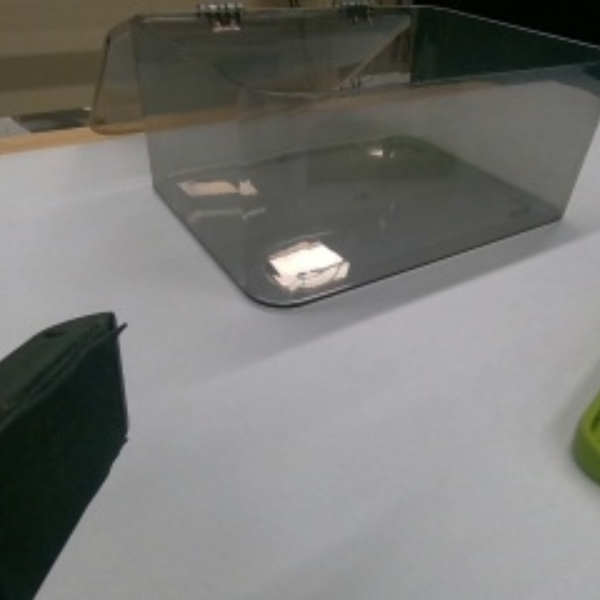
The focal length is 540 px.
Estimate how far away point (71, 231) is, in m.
0.298
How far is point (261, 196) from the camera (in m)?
0.216
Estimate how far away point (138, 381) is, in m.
0.211
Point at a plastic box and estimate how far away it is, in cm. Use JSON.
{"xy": [371, 133], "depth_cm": 22.0}
